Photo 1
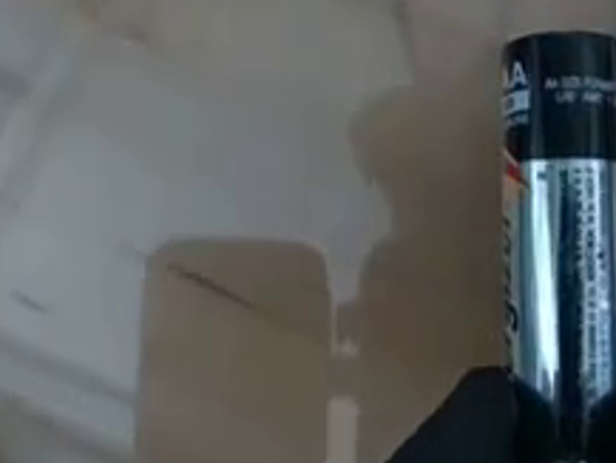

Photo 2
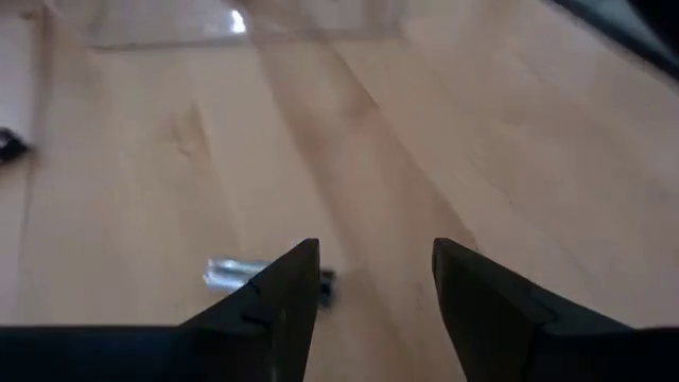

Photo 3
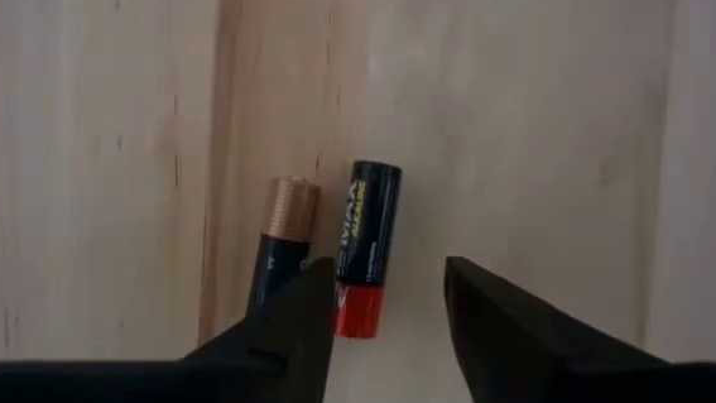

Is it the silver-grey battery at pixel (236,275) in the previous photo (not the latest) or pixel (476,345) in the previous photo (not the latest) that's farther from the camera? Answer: My answer is the silver-grey battery at pixel (236,275) in the previous photo (not the latest).
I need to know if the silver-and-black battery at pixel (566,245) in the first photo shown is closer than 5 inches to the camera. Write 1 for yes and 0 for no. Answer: 1
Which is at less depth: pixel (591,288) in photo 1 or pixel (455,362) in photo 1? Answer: That would be pixel (591,288) in photo 1.
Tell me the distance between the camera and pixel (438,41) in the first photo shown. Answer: Around 4.7 inches.
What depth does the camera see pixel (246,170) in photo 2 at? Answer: Maybe 6.5 inches.
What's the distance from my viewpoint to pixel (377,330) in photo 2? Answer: Roughly 4.8 inches from the viewpoint.
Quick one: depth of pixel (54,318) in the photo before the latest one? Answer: 5.2 inches from the camera.
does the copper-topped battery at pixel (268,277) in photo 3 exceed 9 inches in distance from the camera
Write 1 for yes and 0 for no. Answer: 0
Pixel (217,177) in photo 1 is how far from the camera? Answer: Its depth is about 5.0 inches.
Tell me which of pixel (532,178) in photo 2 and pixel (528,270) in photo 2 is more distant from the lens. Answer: I think pixel (532,178) in photo 2.
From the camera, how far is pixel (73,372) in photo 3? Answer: Depth: 1.3 inches.
